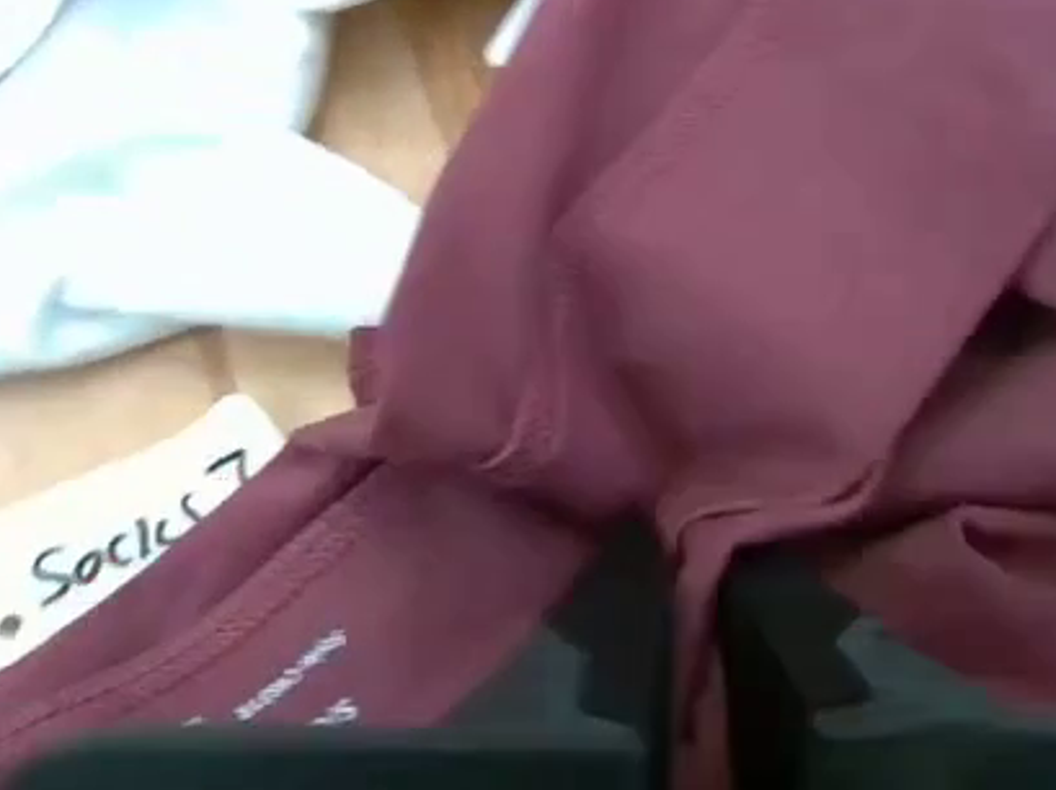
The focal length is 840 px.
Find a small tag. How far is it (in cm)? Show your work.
Position in the image: (37, 561)
Edge pixels: (67, 482), (130, 577)
Span in pixels = sqrt((130 - 67)**2 + (577 - 482)**2) = 114 px
Real span ~ 1.5 cm
Depth = focal length * real span / span in pixels = 840 * 1.5 / 114 = 11.1 cm
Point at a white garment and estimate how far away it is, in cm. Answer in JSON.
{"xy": [42, 189], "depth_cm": 11.7}
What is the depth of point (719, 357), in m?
0.094
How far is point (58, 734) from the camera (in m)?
0.094
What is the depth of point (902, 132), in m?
0.097
